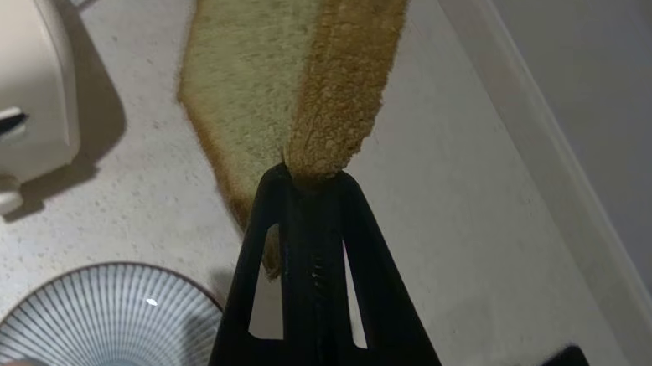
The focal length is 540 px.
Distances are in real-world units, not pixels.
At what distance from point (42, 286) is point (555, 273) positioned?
485mm

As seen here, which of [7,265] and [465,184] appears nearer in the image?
[7,265]

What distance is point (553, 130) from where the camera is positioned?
24.16 inches

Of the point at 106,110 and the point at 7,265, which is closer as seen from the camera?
the point at 7,265

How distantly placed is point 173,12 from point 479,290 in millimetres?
386

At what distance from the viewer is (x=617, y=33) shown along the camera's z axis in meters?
0.557

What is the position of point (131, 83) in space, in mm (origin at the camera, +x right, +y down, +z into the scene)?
(-165, -85, 447)

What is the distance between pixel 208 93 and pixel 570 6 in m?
0.510

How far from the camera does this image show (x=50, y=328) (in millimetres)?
346

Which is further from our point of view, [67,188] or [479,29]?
[479,29]

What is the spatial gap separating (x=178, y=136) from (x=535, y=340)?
1.269 feet

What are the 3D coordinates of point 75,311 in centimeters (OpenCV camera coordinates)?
(-17.3, 8.9, 35.5)

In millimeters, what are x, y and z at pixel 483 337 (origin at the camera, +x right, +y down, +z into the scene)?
(145, 144, 519)

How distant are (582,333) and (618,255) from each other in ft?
0.315

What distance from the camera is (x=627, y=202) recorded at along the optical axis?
595 millimetres

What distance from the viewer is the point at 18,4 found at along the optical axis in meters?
0.261

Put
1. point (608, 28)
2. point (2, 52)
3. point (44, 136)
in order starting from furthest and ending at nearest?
1. point (608, 28)
2. point (44, 136)
3. point (2, 52)

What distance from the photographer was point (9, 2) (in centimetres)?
26.0

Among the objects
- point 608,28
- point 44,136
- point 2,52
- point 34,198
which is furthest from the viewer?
point 608,28

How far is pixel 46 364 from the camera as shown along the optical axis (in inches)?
13.42

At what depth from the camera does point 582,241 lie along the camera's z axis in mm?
605

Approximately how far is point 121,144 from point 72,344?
16.1 cm

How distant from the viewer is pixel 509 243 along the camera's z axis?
570 millimetres
